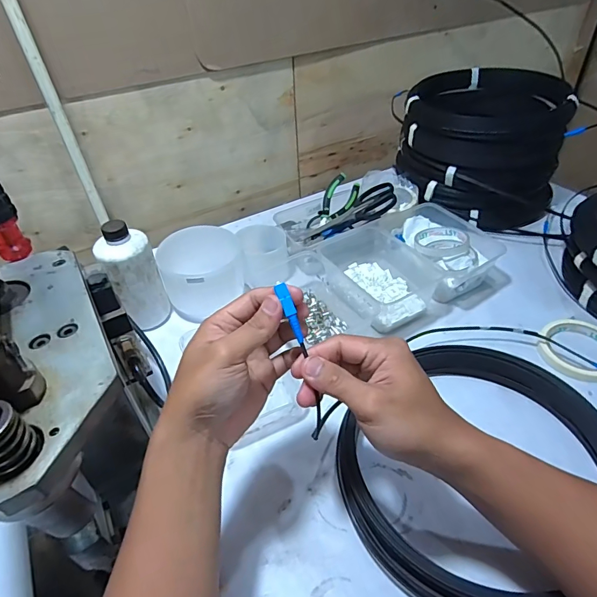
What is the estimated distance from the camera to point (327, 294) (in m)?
0.654

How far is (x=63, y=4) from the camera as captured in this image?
0.611 m

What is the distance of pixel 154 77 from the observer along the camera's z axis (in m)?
0.728

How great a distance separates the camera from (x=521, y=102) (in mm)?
781

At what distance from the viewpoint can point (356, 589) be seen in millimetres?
366

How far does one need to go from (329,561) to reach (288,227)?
0.522m

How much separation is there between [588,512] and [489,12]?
959 millimetres

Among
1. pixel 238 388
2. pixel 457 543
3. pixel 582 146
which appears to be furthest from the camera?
pixel 582 146

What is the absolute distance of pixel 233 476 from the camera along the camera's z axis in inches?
17.65

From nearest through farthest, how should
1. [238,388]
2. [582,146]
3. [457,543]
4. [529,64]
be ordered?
[238,388] → [457,543] → [529,64] → [582,146]

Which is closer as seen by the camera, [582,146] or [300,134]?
[300,134]

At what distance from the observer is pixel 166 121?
781 mm

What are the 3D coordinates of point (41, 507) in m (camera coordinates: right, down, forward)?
(-0.147, 0.120, 0.237)

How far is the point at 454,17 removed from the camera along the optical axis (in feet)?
2.996

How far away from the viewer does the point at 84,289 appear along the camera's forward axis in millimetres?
353

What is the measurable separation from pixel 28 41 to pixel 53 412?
558mm

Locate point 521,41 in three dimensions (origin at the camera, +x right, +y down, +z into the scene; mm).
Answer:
(508, -585, 943)

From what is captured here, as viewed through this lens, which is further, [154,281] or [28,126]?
[28,126]

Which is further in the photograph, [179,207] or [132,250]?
[179,207]

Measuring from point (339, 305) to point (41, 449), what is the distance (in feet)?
1.497

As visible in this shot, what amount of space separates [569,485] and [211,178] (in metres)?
0.815

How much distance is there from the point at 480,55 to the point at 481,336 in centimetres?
81.9

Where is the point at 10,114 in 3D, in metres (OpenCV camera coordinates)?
(-0.456, -0.291, 0.656)
